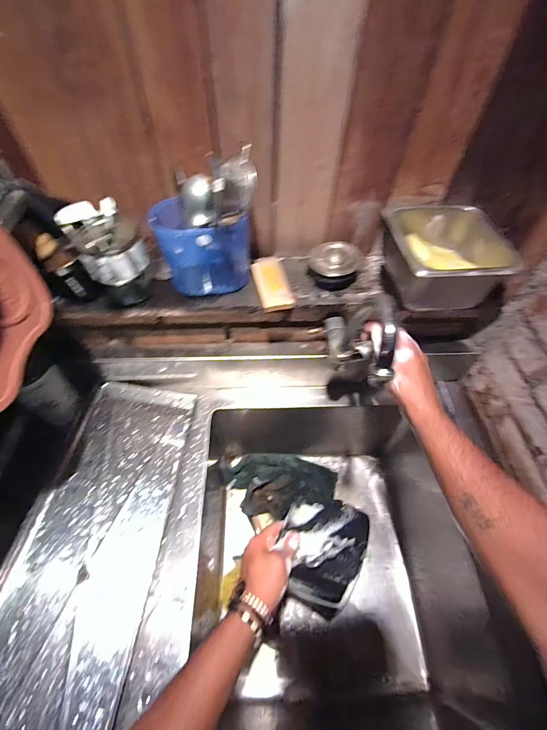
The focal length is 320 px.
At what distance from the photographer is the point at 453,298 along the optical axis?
1.737 feet

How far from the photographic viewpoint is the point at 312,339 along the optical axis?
0.631 metres

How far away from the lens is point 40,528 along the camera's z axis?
49.4cm

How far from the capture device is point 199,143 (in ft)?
1.454

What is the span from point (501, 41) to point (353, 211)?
0.789 feet

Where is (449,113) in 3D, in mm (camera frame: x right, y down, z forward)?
(237, -339, 431)

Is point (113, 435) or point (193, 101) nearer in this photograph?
point (193, 101)

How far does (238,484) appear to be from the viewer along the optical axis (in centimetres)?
84.3

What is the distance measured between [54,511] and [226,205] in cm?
54.0

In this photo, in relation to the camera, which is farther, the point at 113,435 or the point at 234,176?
the point at 113,435

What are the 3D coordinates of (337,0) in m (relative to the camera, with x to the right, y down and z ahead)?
(0.067, -0.384, 0.337)

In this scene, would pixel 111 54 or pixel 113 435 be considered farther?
pixel 113 435

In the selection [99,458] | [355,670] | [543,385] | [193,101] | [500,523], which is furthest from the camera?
[355,670]

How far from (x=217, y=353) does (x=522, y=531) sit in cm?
52.1

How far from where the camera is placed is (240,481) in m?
0.847

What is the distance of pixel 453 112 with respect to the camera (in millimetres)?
430

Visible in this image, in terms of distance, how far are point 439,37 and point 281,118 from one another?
0.197 meters

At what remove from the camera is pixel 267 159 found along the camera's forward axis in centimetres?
46.4

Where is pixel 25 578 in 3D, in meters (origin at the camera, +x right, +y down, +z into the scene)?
(-0.355, 0.306, 0.458)

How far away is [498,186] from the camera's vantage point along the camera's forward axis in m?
0.503

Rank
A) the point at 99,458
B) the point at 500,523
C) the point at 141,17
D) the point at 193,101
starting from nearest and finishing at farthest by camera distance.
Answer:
the point at 500,523 → the point at 141,17 → the point at 193,101 → the point at 99,458

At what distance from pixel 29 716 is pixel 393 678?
2.114 feet

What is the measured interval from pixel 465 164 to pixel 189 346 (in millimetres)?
580
